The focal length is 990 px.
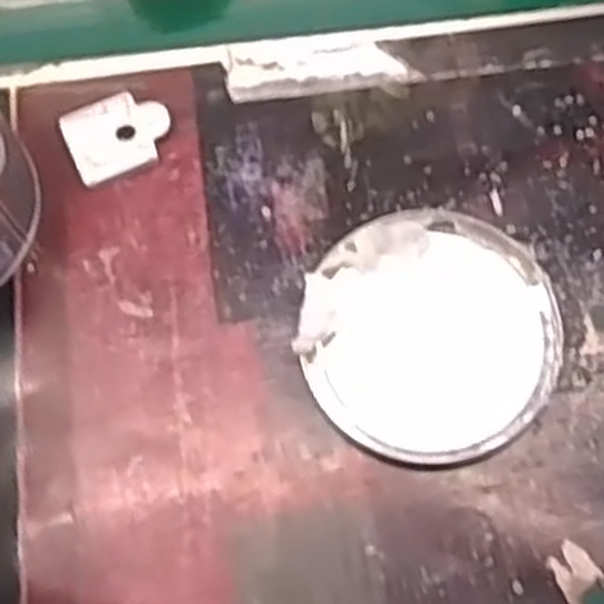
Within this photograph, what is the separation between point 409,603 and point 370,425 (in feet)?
0.281

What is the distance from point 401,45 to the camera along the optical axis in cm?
56.9

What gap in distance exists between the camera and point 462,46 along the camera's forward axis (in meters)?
0.566

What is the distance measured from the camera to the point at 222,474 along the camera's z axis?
1.614 feet

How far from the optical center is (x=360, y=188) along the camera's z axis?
1.766ft

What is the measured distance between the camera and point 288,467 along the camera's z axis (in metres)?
0.491

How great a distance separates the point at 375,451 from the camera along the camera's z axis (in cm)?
48.9

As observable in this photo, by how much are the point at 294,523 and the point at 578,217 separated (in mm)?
219

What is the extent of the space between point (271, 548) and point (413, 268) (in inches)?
6.26

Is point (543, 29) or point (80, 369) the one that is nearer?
point (80, 369)

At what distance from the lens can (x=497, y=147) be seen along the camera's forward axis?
54.0cm

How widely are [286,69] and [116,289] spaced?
16.1 centimetres

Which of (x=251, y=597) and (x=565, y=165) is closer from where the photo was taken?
(x=251, y=597)

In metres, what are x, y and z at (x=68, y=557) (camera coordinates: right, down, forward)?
(-0.111, 0.121, 0.483)

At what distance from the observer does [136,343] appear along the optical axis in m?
0.516

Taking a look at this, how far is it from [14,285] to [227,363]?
121mm

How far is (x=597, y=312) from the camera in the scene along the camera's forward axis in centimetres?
50.6

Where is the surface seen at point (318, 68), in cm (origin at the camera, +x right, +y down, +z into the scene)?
(1.0, -13.5, 56.6)

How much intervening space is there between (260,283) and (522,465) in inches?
6.37

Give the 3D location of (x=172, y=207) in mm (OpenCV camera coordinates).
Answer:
(-70, -52, 540)
